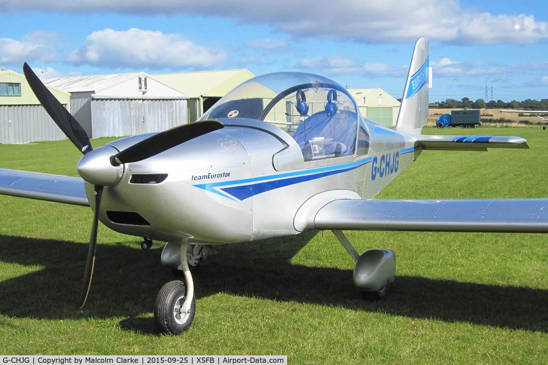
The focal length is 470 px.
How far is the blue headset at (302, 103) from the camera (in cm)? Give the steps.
Edges: (297, 90), (304, 115)
Real size ≈ 27.2 cm
Apparent size = √((304 - 297)² + (115 - 90)²) = 26 px
Distance from the camera = focal length × real size / apparent size = 470 × 27.2 / 26 = 491.7 cm
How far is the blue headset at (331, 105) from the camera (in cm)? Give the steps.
Edges: (331, 89), (331, 116)
Real size ≈ 29.2 cm
Apparent size = 116 - 89 = 27 px
Distance from the camera = focal length × real size / apparent size = 470 × 29.2 / 27 = 508.3 cm
